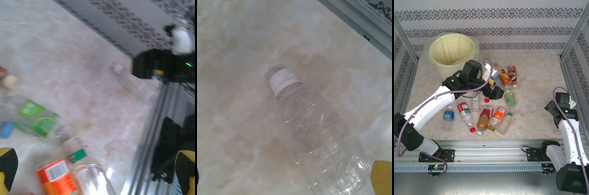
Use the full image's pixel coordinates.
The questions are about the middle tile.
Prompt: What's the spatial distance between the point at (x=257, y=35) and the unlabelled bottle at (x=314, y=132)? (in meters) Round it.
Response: around 0.14 m

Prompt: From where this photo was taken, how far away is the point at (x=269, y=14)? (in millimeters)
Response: around 229 mm

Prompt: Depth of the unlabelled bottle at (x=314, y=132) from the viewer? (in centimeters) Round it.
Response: around 21 cm

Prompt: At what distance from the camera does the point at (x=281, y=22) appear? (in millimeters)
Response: around 227 mm

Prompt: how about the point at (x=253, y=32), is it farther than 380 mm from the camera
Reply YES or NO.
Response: NO

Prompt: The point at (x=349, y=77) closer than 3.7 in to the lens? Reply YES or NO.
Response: NO

